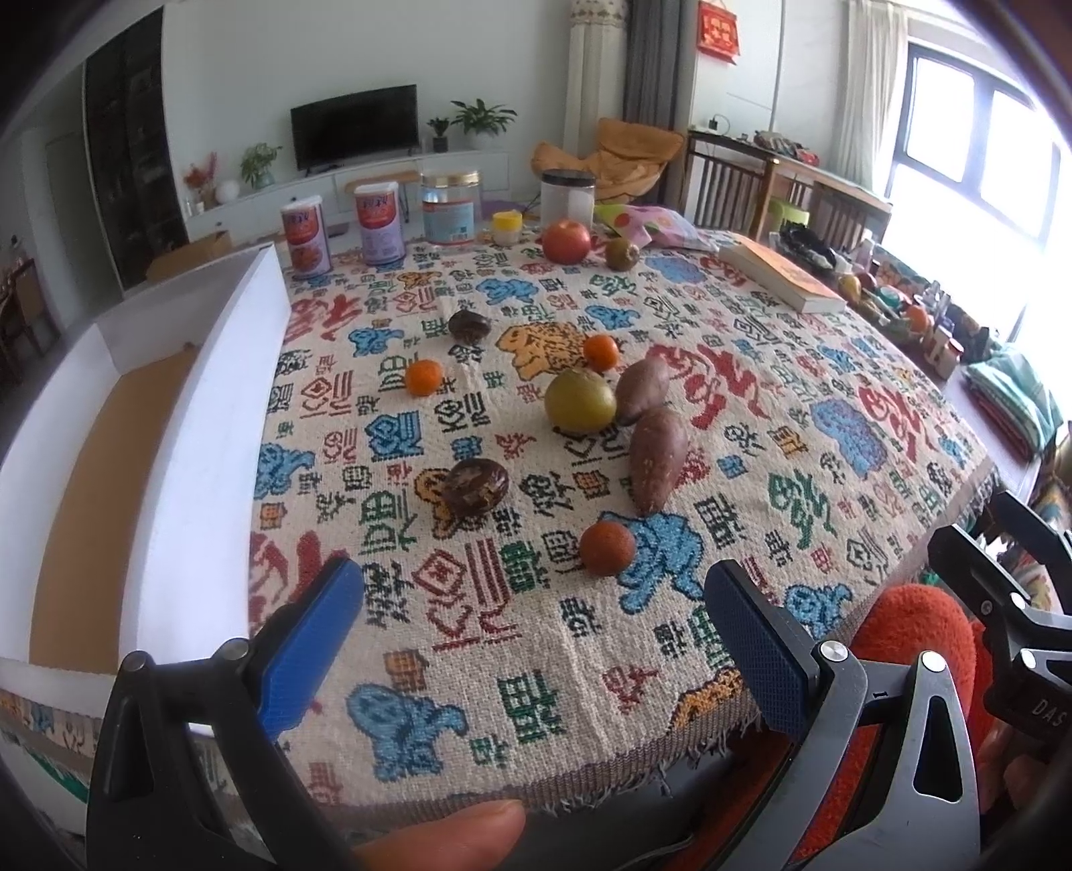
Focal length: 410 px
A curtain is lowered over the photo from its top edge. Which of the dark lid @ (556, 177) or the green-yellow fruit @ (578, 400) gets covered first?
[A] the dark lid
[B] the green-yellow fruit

A

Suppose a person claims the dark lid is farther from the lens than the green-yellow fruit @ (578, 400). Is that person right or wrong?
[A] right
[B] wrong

A

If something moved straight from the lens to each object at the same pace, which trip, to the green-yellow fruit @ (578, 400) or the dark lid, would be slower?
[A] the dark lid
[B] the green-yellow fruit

A

